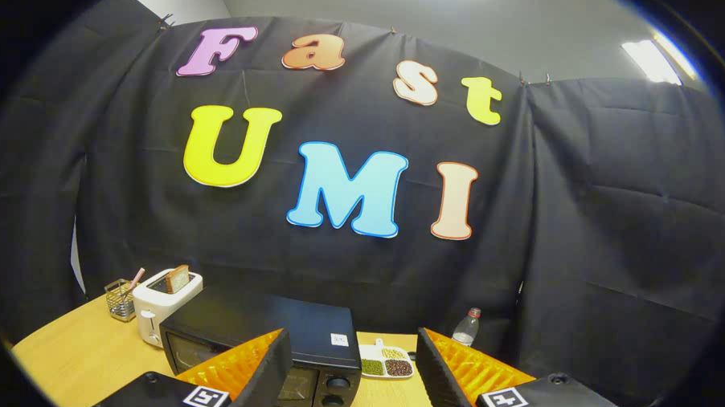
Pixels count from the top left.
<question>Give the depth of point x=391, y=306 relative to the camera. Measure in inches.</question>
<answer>It's 33.6 in away.</answer>
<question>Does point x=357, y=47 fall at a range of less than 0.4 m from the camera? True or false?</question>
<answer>false</answer>
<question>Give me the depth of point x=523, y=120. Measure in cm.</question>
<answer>The depth is 97.0 cm.</answer>
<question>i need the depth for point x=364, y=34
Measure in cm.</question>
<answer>87.4 cm.</answer>
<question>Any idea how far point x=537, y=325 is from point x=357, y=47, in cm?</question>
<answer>Approximately 141.9 cm.</answer>
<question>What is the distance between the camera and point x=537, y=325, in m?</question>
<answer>0.691 m.</answer>
